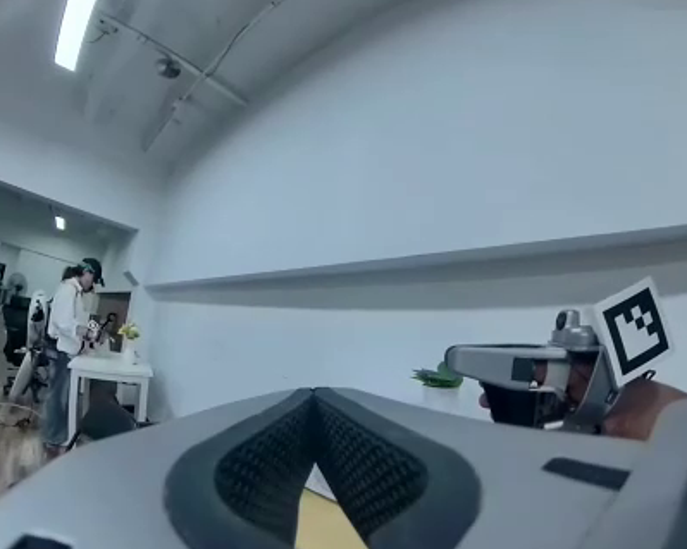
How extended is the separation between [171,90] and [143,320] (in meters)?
2.519

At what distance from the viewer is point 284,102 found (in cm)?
151.6

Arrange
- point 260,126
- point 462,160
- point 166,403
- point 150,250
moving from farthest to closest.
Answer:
1. point 150,250
2. point 166,403
3. point 260,126
4. point 462,160

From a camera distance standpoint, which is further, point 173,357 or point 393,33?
point 173,357

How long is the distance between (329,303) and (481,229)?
679mm

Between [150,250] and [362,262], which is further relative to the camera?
[150,250]

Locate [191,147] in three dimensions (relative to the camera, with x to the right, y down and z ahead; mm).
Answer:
(-1732, -1492, 2512)

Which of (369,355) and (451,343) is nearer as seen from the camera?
(451,343)

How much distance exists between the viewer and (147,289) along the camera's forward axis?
8.260 feet

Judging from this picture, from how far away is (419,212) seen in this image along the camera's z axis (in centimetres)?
82.2

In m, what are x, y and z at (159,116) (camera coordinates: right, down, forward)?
(-1.954, -1.731, 2.115)

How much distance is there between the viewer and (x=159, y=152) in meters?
2.559

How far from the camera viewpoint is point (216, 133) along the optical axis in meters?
2.132

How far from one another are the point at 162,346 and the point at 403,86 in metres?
2.787

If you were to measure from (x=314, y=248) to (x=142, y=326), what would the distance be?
2708 mm

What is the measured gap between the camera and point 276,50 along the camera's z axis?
150.0 cm

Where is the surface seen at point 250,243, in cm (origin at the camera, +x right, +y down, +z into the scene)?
(-49.3, -16.5, 131.6)

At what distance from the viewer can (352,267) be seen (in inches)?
39.24

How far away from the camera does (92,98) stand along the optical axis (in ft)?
5.515

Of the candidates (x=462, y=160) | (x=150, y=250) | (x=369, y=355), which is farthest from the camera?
(x=150, y=250)

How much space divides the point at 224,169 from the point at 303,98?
827 mm

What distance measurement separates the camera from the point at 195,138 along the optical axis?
238.6 cm

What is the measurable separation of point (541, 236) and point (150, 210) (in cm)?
356.4
